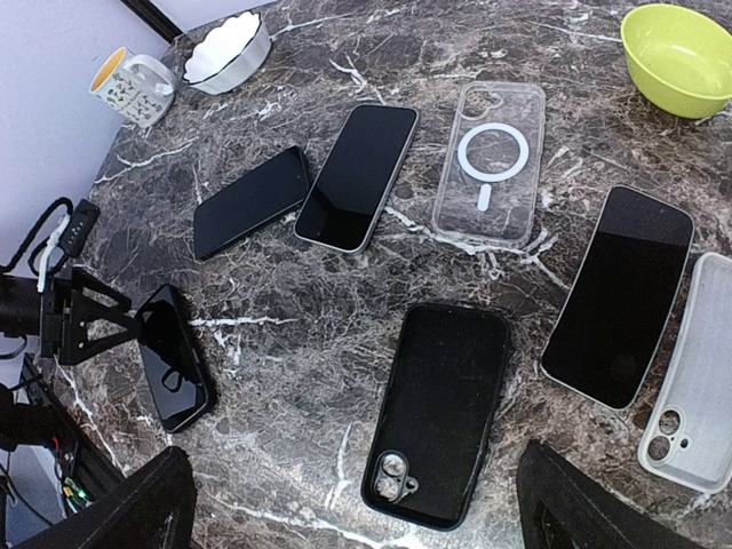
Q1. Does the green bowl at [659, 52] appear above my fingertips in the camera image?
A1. yep

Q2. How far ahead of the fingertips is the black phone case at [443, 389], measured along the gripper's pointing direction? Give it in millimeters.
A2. 132 millimeters

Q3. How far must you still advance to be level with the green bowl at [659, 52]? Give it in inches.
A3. 9.1 inches

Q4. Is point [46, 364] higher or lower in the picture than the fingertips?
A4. higher

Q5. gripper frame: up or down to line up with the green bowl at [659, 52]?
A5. up

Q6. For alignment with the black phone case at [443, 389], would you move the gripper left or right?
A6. right

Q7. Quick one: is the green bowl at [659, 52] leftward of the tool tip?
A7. nope

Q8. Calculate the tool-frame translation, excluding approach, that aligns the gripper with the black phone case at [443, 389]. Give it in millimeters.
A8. 58 millimeters to the right and 90 millimeters down

